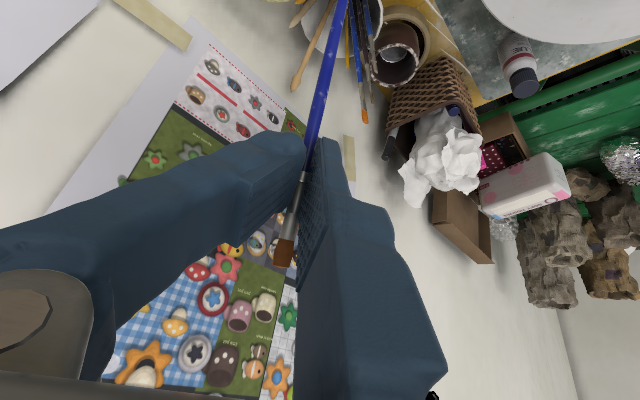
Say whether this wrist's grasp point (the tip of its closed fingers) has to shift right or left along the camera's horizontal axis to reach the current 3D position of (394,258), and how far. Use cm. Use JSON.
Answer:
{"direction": "right", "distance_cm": 2.5}

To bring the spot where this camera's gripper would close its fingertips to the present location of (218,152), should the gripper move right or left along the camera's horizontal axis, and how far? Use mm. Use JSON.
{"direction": "left", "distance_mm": 27}

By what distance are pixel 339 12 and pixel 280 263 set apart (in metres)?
0.127

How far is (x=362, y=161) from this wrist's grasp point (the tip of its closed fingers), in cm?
22.6

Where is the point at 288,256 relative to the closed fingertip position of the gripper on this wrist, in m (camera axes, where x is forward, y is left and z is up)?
(-0.015, 0.008, -0.043)

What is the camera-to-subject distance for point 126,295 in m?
0.063

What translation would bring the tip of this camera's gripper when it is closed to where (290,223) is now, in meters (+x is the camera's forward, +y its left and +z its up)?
(-0.014, 0.007, -0.028)

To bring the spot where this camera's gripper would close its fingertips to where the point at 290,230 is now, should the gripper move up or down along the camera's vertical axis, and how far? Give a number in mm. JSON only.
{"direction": "down", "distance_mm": 32}

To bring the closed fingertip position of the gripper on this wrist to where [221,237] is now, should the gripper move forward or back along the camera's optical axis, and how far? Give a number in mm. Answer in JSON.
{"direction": "back", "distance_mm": 48}

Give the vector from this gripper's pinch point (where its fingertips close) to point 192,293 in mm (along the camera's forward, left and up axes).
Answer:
(26, 69, -73)

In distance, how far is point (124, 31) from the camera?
0.585 feet

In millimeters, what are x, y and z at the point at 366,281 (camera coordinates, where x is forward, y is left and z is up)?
(62, -10, -18)

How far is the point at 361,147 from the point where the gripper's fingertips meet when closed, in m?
0.235

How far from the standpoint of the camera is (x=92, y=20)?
0.545 feet

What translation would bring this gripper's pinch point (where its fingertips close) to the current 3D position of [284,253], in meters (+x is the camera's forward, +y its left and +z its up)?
(-0.016, 0.010, -0.042)

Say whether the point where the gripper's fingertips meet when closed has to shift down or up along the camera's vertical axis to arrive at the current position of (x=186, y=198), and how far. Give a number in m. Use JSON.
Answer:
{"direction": "down", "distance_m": 0.018}

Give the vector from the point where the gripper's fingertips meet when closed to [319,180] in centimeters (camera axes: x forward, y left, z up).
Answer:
(-4.0, -0.6, -1.1)

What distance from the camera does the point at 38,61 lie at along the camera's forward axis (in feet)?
0.469
